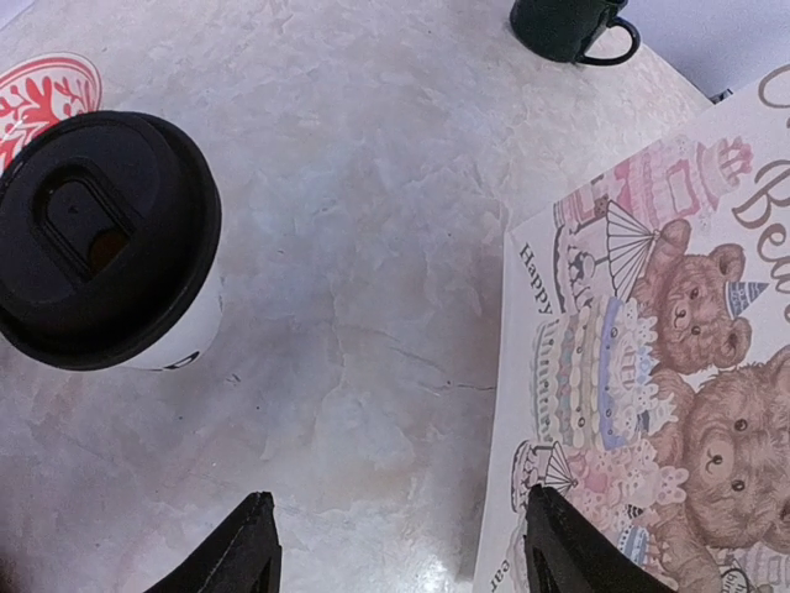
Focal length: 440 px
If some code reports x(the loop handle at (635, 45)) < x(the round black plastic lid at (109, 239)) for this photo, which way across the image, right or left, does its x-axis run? left
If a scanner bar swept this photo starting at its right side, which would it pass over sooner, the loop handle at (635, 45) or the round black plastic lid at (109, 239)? the loop handle
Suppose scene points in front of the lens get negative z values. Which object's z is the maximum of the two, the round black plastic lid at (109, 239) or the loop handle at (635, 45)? the round black plastic lid
